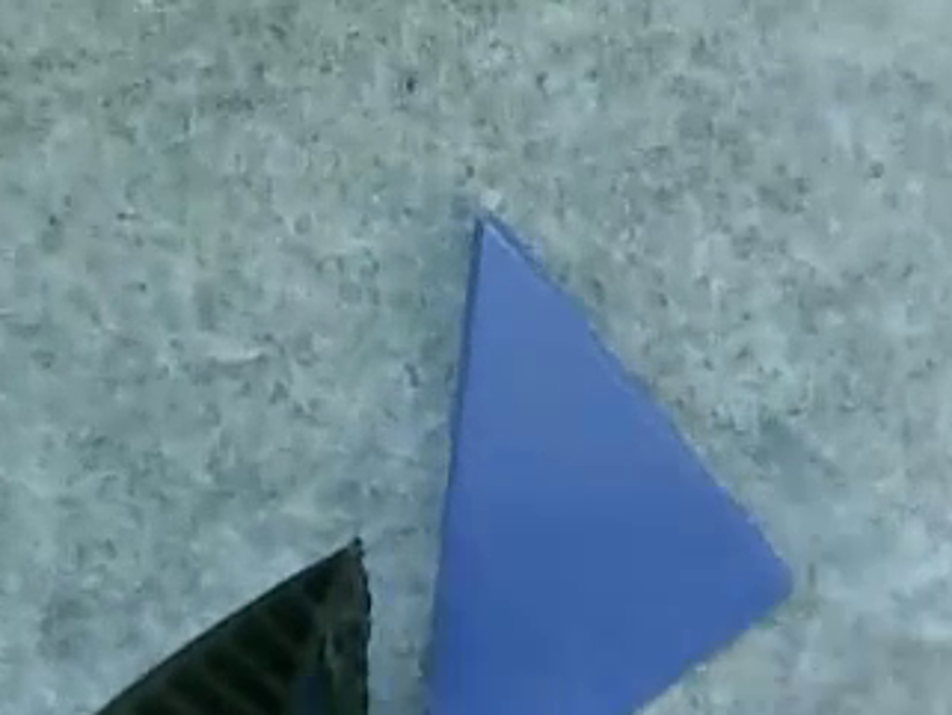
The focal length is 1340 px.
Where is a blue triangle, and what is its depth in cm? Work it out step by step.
Position in the image: (573, 538)
Edge pixels: (441, 543), (789, 580)
Apparent size = sqrt((789 - 441)^2 + (580 - 543)^2) = 350 px
True size ≈ 3.5 cm
Distance = focal length * true size / apparent size = 1340 * 3.5 / 350 = 13.4 cm
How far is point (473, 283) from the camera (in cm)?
13.7
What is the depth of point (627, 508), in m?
0.136
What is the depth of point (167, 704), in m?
0.104
